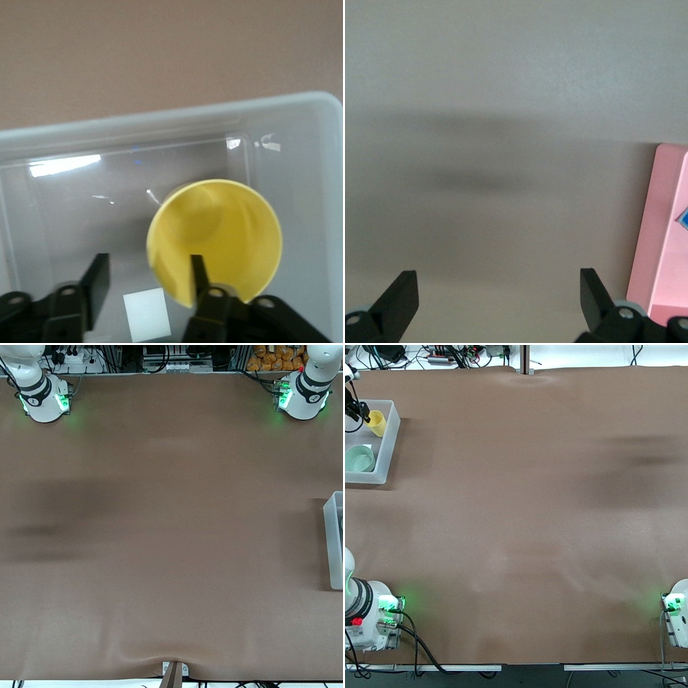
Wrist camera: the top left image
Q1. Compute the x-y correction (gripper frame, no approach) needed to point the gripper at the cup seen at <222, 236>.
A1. 5.4 centimetres to the right and 0.8 centimetres up, then it's aligned.

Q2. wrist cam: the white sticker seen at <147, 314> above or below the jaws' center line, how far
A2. Target offset 6.9 centimetres down.

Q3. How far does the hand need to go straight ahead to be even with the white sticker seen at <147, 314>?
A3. 7.4 centimetres more.

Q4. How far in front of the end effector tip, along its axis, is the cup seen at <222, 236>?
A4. The cup seen at <222, 236>: 5.8 centimetres.

